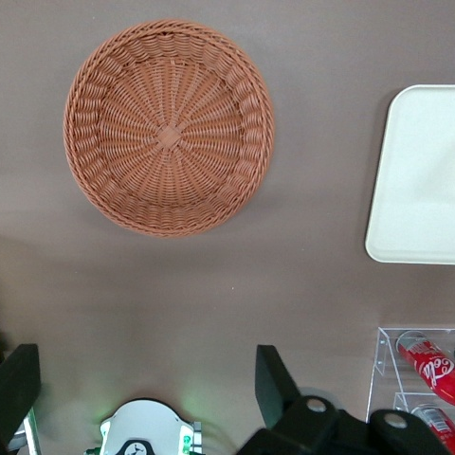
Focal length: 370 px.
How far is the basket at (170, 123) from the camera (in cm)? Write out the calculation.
True size ≈ 29.0 cm
Opposite edges: (168, 20), (168, 236)
Apparent size = 236 − 20 = 216 px
Depth = focal length × true size ÷ apparent size = 370 × 29.0 ÷ 216 = 49.7 cm
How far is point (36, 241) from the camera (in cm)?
63.4
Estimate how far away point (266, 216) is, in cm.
58.9
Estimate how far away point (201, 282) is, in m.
0.63
